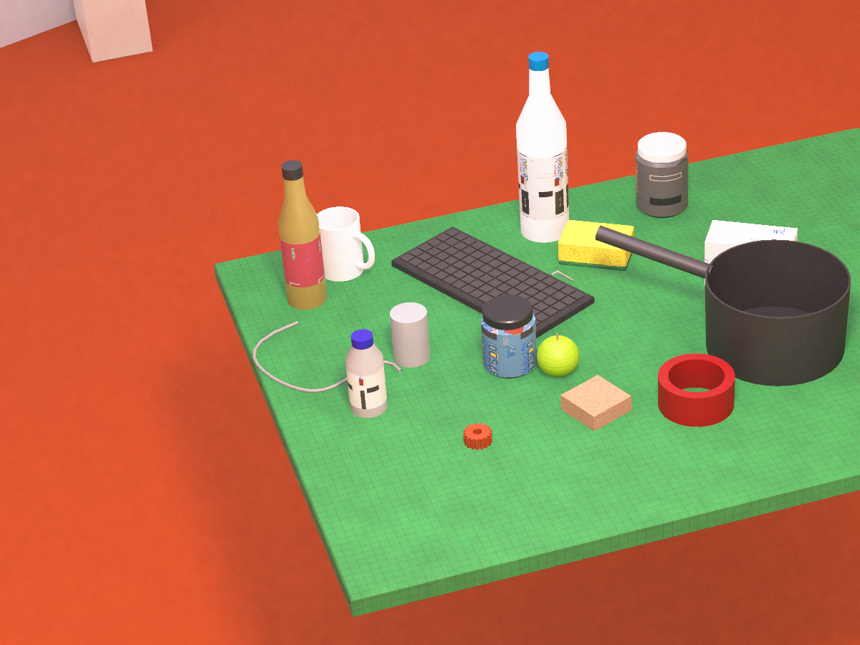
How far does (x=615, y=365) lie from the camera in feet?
9.577

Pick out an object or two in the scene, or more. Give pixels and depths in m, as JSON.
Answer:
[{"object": "mug", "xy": [343, 244], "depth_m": 3.110}]

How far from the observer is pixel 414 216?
4.484 meters

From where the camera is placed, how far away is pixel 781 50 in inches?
197.45

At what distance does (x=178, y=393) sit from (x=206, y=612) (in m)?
0.642

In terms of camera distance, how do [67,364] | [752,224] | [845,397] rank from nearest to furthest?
[845,397] → [752,224] → [67,364]

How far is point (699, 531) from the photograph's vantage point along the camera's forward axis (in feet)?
11.692

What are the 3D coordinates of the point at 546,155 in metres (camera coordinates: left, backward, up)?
(-0.175, -3.114, 0.250)

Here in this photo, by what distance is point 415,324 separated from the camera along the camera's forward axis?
290.7 cm

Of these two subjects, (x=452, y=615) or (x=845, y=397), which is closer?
(x=845, y=397)

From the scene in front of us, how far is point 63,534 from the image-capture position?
3.667 metres

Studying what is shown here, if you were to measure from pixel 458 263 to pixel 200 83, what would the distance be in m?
2.084

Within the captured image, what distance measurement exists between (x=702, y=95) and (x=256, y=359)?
215.3 cm

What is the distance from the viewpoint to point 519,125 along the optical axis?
3.115 m

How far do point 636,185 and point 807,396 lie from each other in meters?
0.554

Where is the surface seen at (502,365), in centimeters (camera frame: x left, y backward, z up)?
(-10.1, -289.3, -6.1)

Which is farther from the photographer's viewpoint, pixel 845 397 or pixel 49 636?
pixel 49 636

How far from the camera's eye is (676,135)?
3.218 m
